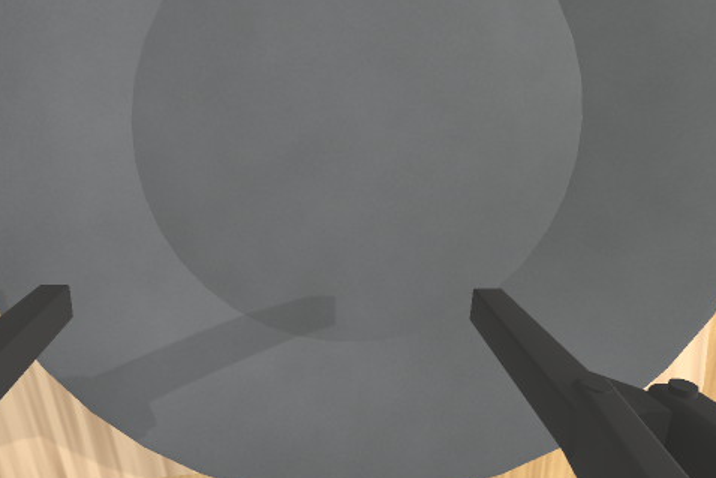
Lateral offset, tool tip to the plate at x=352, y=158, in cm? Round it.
Right by 2 centimetres.
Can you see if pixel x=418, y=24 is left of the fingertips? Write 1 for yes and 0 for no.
0
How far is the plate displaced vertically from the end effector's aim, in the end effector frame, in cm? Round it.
Up by 3 centimetres.
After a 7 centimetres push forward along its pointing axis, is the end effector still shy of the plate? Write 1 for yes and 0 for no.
0
